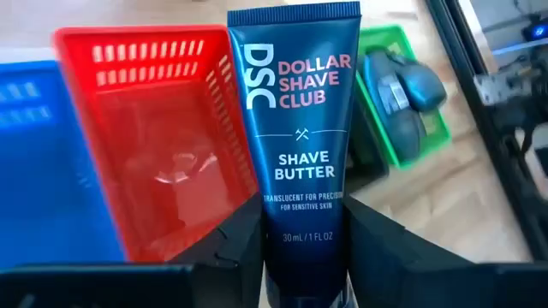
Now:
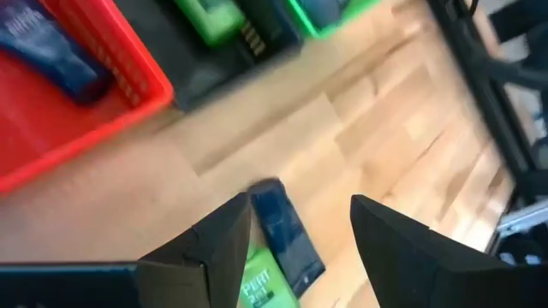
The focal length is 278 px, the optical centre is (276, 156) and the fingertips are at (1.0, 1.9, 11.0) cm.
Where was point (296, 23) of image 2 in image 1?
[386, 157]
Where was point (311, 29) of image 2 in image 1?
[396, 163]
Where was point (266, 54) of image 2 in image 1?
[353, 172]
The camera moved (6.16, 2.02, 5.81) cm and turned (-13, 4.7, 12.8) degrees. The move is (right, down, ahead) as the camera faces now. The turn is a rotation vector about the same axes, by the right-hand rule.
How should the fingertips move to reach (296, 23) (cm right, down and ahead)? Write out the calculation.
Same point in image 1: (386, 157)
Lens distortion: small
Corrected for the turn = (386, 157) rotated by (13, -4.7, -12.8) degrees = (354, 72)
Shift in x = 354 - 296 = 58 px
Pixels from centre = 354 - 276 = 78 px
Depth = (focal length * move right - pixels from centre * move ahead) / shift = (278 * 6.16 - 78 * 5.81) / 58 = (1712.48 - 453.18) / 58 = 1259.3 / 58 = 21.7 cm
Right of the camera = (x - centre x) * depth / focal length = (296 - 276) * 21.7 / 278 = 1.6 cm
Down from the camera = (y - centre y) * depth / focal length = (23 - 156) * 21.7 / 278 = -10.4 cm
From the fingertips = (right, down, depth) - fingertips = (1.6, -10.4, 21.7) - (1.0, 1.9, 11.0) = (0.6, -12.3, 10.7) cm
Between the fingers? no
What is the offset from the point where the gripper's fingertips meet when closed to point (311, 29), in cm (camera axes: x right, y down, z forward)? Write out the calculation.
Same point in image 1: (396, 163)
Lens distortion: small
Corrected for the turn = (396, 163) rotated by (13, -4.7, -12.8) degrees = (365, 76)
Shift in x = 365 - 311 = 54 px
Pixels from centre = 365 - 276 = 89 px
Depth = (focal length * move right - pixels from centre * move ahead) / shift = (278 * 6.16 - 89 * 5.81) / 54 = (1712.48 - 517.09) / 54 = 1195.39 / 54 = 22.1 cm
Right of the camera = (x - centre x) * depth / focal length = (311 - 276) * 22.1 / 278 = 2.8 cm
Down from the camera = (y - centre y) * depth / focal length = (29 - 156) * 22.1 / 278 = -10.1 cm
From the fingertips = (right, down, depth) - fingertips = (2.8, -10.1, 22.1) - (1.0, 1.9, 11.0) = (1.8, -12.0, 11.1) cm
Between the fingers? no
